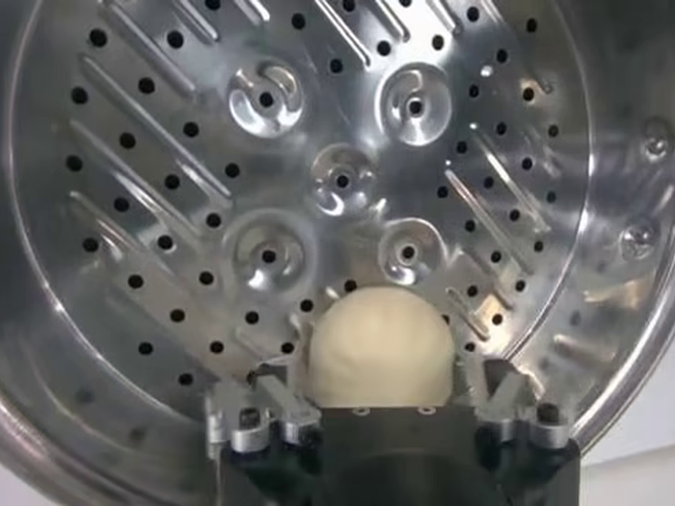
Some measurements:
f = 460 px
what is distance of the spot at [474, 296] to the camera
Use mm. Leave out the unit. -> 251
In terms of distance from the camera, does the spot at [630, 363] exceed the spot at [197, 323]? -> No.
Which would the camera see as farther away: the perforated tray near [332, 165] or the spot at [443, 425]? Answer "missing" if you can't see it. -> perforated tray near [332, 165]
